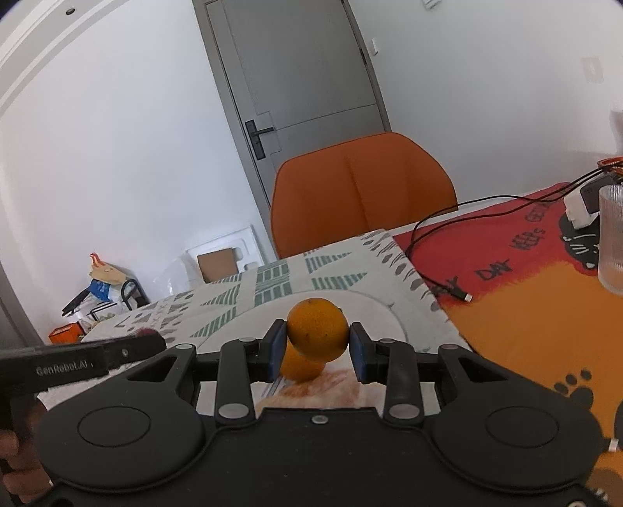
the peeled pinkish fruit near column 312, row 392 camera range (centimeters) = 20
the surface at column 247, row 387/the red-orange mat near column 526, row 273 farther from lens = red-orange mat near column 526, row 273
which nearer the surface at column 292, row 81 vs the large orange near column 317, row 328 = large orange near column 317, row 328
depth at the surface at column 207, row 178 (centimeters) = 157
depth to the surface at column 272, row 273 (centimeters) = 48
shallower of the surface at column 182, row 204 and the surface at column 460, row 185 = surface at column 460, row 185
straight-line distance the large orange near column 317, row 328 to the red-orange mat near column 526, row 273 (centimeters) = 29
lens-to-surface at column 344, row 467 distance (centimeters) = 4
